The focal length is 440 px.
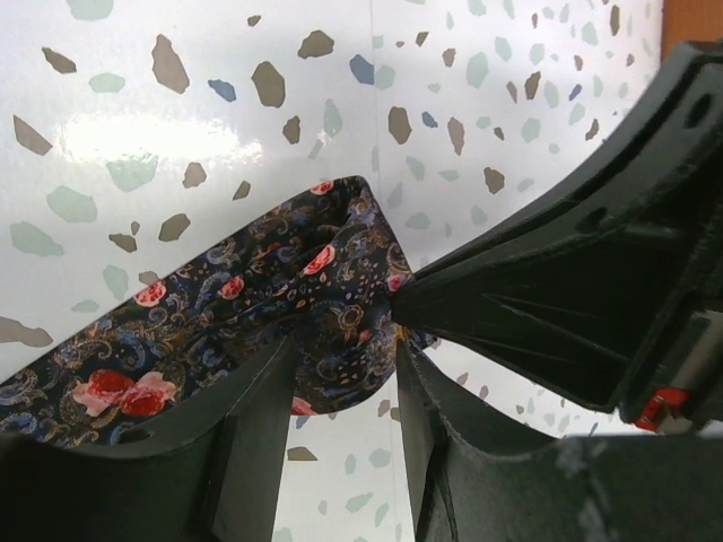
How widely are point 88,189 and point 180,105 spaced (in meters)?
0.05

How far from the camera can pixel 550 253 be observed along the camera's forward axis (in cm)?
12.3

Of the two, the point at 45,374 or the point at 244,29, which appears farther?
the point at 244,29

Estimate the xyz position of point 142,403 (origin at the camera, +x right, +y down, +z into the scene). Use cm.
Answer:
(-8.7, 5.0, 16.9)

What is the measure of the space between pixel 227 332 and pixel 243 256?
0.03 meters

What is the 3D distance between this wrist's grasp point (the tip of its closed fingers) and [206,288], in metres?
0.07

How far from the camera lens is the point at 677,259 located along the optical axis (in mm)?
107

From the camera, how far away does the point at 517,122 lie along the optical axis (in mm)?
278

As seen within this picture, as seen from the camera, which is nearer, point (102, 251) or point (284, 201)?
point (102, 251)

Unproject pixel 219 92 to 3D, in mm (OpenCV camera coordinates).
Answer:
(-62, -75, 180)

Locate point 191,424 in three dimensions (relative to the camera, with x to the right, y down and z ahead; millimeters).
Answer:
(-32, 27, 78)

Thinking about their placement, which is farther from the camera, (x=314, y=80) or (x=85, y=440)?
(x=314, y=80)

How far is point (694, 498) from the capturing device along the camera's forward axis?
0.102 feet

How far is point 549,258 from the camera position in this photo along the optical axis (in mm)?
124

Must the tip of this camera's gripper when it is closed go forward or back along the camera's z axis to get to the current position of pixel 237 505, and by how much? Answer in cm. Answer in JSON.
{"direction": "back", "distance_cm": 6.8}

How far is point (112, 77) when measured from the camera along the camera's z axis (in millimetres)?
160

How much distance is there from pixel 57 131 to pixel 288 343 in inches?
4.43

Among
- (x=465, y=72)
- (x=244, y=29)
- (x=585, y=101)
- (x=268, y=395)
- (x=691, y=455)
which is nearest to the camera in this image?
(x=691, y=455)

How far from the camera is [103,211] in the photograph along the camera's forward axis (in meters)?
0.16

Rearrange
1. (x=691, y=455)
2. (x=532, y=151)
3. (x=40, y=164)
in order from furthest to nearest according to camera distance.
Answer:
1. (x=532, y=151)
2. (x=40, y=164)
3. (x=691, y=455)

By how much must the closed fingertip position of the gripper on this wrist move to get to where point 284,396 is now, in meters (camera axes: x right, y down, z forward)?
(-0.016, 0.010, -0.023)

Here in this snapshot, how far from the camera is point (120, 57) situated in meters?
0.16

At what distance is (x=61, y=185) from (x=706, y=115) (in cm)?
19.3

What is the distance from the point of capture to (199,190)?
7.14 inches

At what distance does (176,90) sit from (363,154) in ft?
0.29

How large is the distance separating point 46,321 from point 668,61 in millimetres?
220

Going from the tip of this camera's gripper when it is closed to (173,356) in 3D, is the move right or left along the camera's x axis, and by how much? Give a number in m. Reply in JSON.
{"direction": "left", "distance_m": 0.071}
